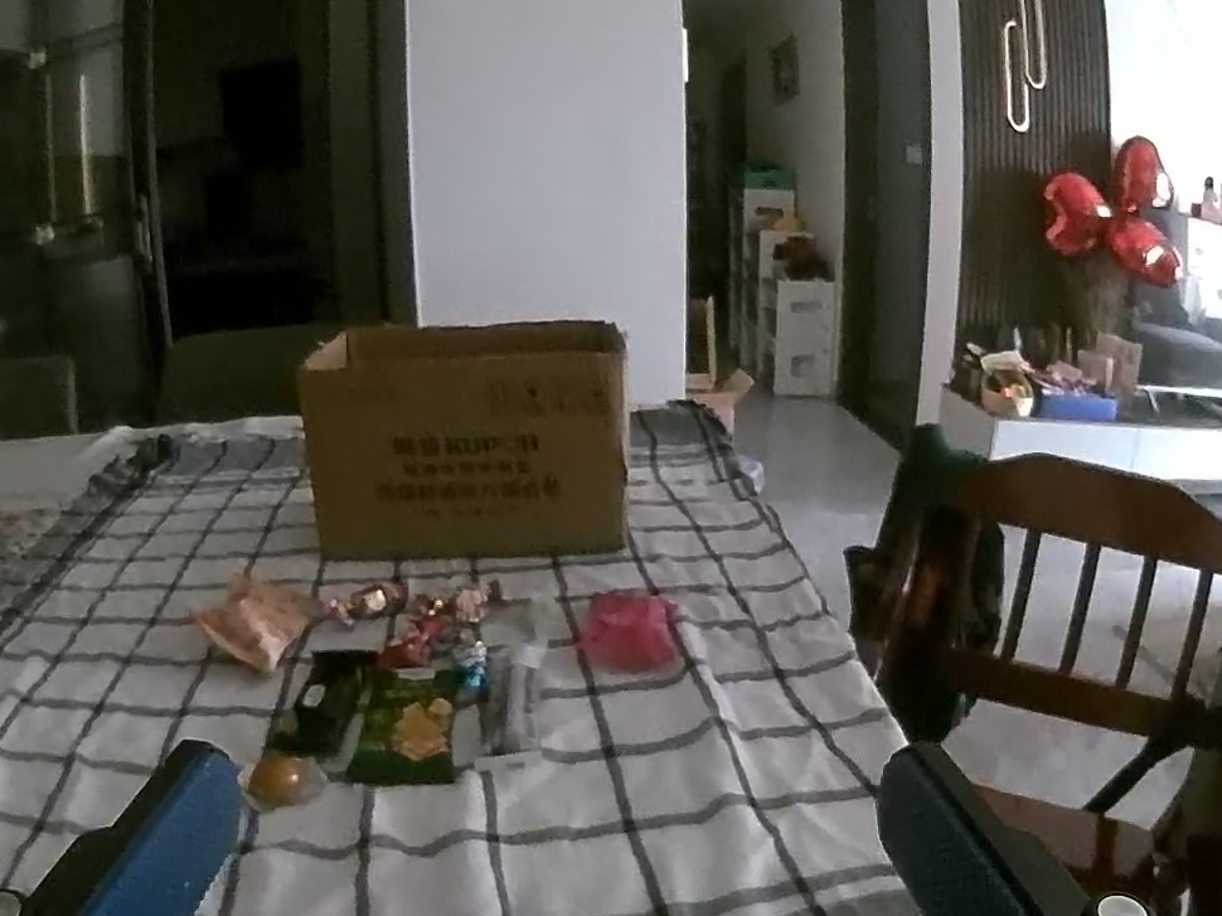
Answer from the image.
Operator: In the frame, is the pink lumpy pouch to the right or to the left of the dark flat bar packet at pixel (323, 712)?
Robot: right
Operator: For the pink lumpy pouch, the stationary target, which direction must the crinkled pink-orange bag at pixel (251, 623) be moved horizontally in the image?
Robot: right
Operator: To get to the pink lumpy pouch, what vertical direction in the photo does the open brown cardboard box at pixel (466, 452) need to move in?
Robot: down
